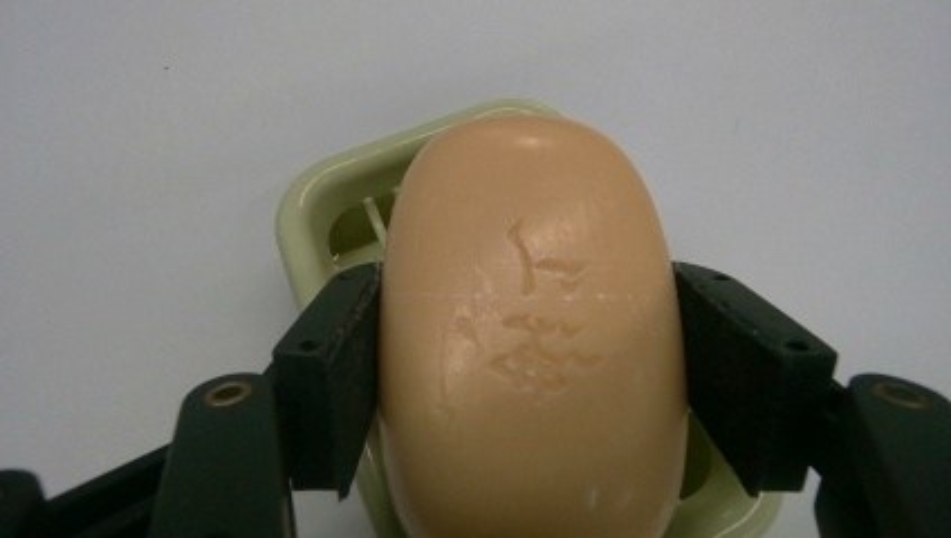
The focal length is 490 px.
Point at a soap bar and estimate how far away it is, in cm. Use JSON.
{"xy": [532, 386], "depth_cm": 7.4}
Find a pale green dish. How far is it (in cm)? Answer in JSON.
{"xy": [342, 196], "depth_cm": 13.2}
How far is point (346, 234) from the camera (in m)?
0.14
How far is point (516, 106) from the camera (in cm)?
13.9
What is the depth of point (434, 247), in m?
0.08
